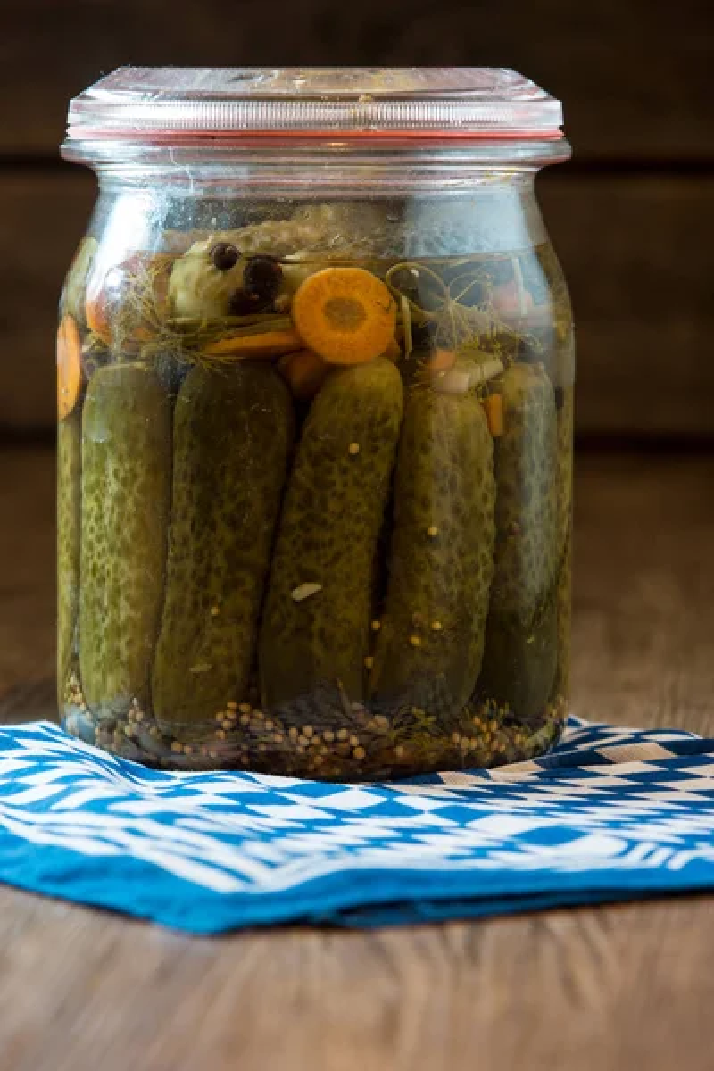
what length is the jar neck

About 4.1 inches

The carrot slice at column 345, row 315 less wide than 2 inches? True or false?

True

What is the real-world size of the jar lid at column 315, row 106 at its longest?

About 4.0 inches

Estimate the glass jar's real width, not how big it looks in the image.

About 4.2 inches

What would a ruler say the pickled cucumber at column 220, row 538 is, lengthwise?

About 3.0 inches

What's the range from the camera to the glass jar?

About 23.8 inches

